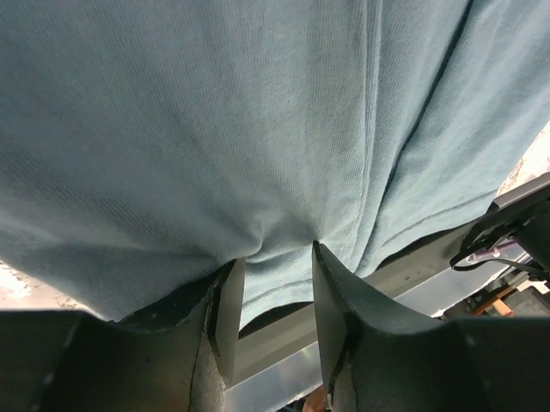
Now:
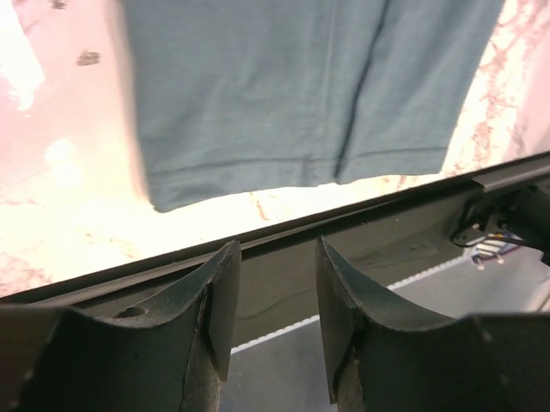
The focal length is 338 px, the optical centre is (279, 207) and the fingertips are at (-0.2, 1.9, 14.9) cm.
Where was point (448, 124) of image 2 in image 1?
[503, 170]
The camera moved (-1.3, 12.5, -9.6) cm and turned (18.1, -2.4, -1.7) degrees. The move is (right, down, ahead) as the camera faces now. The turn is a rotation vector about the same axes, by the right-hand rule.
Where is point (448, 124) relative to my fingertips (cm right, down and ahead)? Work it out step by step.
In image 1: (503, 170)
Lens distortion: small
Without the rotation = (503, 170) rotated by (-18.1, 2.4, 1.7) degrees = (528, 286)
Shift in y = 286 - 124 = 162 px
Pixels from centre = 286 - 207 = 79 px
Depth = (focal length * move down - pixels from centre * move ahead) / shift = (338 * 12.5 - 79 * (-9.6)) / 162 = (4225 - (-758.4)) / 162 = 4983.4 / 162 = 30.8 cm
Right of the camera ~ 15.6 cm
Down from the camera ~ -7.7 cm
Offset = (right, down, depth) - fingertips = (15.6, -7.7, 30.8) - (-0.2, 1.9, 14.9) = (15.8, -9.6, 15.9) cm
Between the fingers? no
